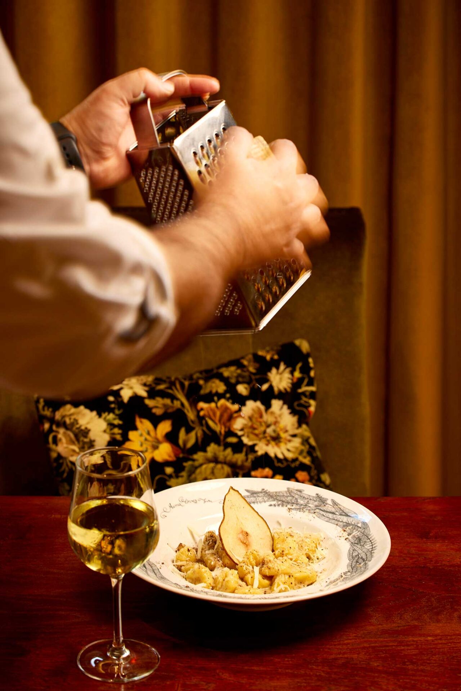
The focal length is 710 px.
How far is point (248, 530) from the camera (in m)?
0.996
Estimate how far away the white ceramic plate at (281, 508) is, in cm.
106.4
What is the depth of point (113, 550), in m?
0.769
